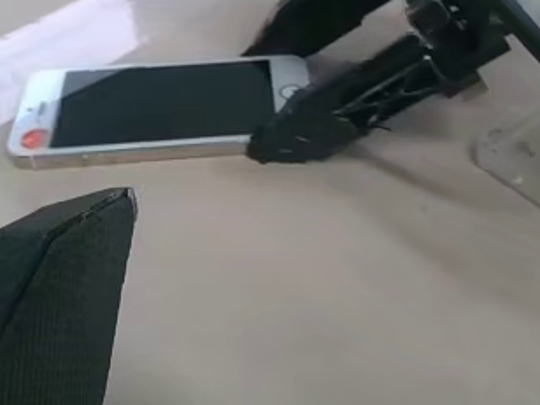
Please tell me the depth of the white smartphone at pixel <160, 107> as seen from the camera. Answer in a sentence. Its depth is about 27.1 centimetres.
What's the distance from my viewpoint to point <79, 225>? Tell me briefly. 8.0 centimetres or so.
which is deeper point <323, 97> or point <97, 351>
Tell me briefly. Probably point <323, 97>.
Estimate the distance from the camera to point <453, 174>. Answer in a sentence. It's 24.5 centimetres away.
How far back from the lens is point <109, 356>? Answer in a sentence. The camera is 9.2 centimetres from point <109, 356>.
